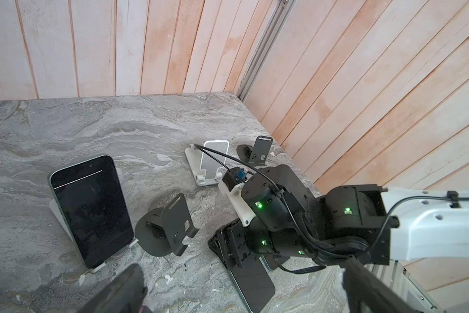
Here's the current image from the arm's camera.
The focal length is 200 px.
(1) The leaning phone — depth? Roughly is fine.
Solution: Somewhere near 28 cm.
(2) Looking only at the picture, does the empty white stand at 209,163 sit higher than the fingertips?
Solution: Yes.
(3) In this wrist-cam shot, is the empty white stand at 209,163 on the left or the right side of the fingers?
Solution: Hmm, left.
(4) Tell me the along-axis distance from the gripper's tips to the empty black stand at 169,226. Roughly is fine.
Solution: 18 cm or so.
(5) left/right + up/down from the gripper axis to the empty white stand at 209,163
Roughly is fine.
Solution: Shift 7 cm left and 14 cm down.
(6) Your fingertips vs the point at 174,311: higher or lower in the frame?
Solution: The fingertips are higher in the frame.
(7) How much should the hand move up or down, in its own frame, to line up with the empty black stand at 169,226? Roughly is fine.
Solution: The gripper should go 15 cm down.
